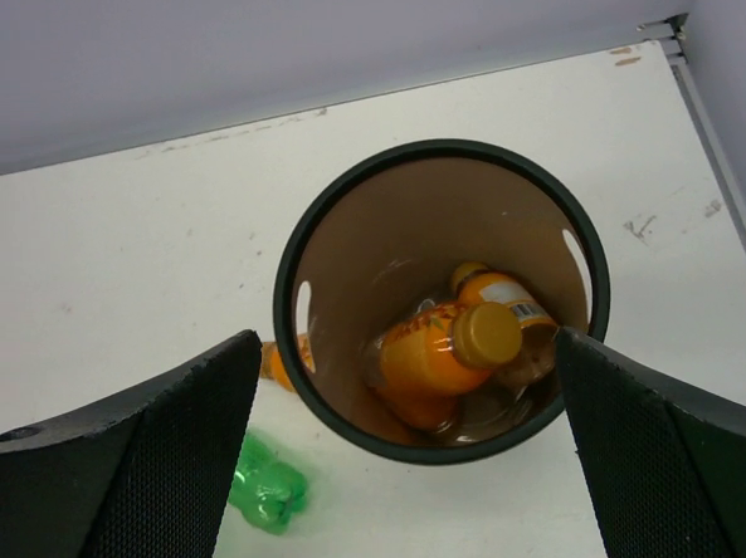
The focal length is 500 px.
- Would a sideways shift to the camera's left take the gripper toward or away from the green bottle at pixel (269, 490)?
- Toward
- The arm nudges the cap at pixel (468, 268) directly toward the green bottle at pixel (269, 490). In which image direction does the cap at pixel (468, 268) move, right or left?
- Left
